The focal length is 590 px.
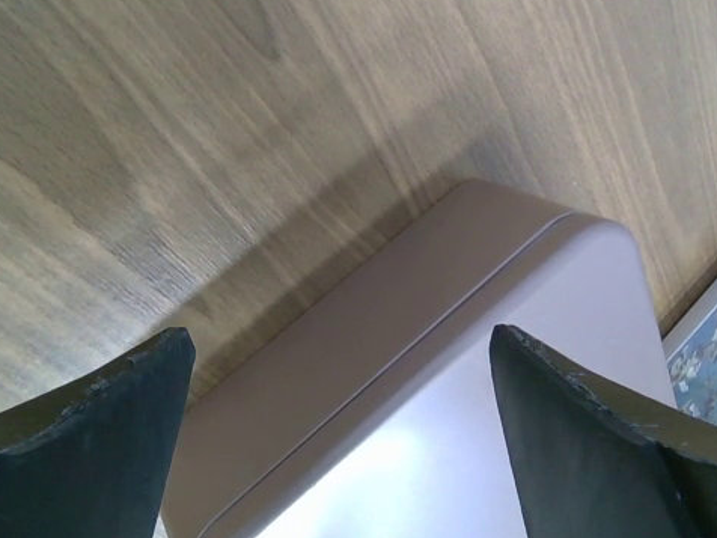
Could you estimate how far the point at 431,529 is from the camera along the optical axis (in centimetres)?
19.2

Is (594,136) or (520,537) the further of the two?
(594,136)

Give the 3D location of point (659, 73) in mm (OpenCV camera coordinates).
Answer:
(144, -94, 283)

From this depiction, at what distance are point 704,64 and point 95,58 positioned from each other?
0.939 feet

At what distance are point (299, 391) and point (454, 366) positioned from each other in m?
0.05

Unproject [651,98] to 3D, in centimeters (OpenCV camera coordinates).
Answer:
(14.1, -8.2, 28.6)

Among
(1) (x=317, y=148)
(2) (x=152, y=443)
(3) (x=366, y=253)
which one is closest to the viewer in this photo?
(2) (x=152, y=443)

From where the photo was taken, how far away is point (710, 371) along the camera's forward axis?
403 millimetres

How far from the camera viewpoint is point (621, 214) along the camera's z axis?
0.30 meters

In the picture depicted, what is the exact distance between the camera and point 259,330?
21.5 cm

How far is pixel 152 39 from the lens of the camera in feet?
0.54

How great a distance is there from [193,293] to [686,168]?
0.27 metres

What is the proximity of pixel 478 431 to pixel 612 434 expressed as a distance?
0.11 metres

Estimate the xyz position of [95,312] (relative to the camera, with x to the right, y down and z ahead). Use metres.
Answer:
(-0.083, 0.014, 0.182)

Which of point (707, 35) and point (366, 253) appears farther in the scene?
point (707, 35)

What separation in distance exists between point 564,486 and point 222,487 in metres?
0.11

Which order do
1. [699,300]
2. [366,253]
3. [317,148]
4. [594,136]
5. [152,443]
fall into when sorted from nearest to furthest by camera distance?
[152,443] < [317,148] < [366,253] < [594,136] < [699,300]

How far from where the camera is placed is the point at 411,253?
21.8cm

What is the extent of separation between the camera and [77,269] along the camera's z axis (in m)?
0.17

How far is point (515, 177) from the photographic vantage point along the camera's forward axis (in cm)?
25.6

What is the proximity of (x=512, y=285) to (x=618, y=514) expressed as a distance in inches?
4.27

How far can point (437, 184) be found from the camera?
0.23m
